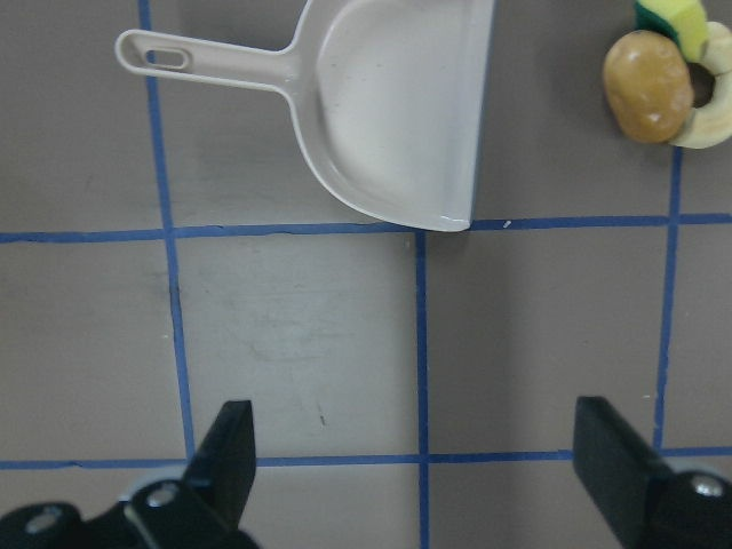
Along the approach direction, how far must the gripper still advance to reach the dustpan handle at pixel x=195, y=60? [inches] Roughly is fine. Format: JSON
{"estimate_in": 11}

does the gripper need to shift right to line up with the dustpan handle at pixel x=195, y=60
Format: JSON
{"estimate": false}

